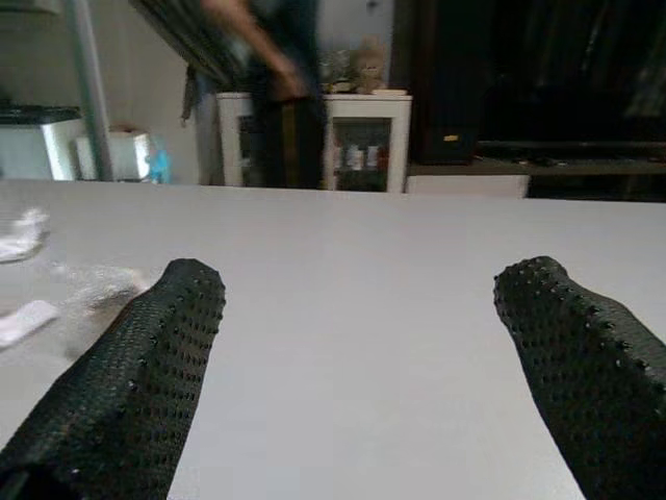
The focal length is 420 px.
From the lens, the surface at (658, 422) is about 58 mm away.
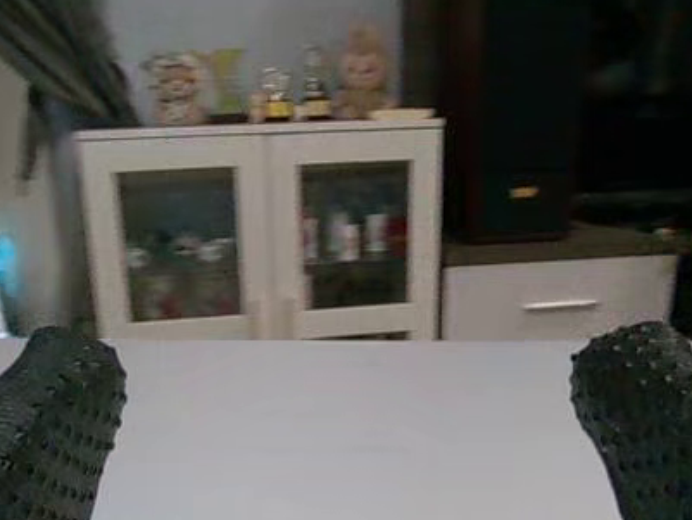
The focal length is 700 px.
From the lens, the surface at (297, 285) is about 1202 mm away.
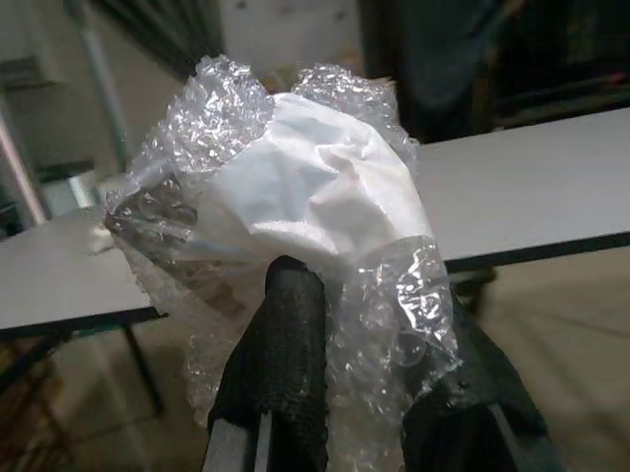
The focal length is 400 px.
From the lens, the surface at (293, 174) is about 94 mm away.
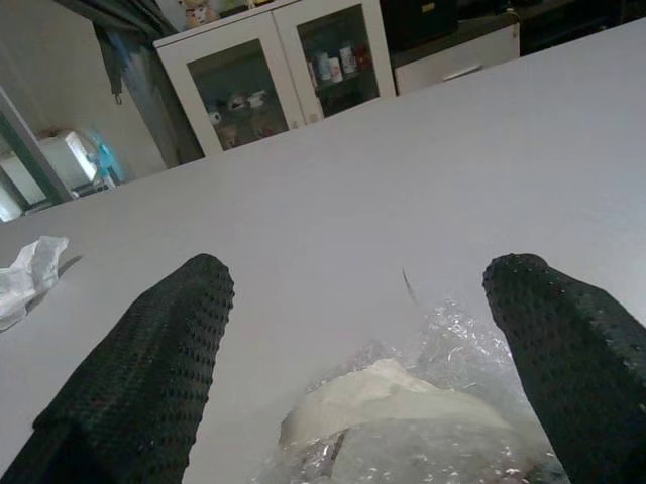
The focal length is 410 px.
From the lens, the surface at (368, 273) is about 272 mm away.
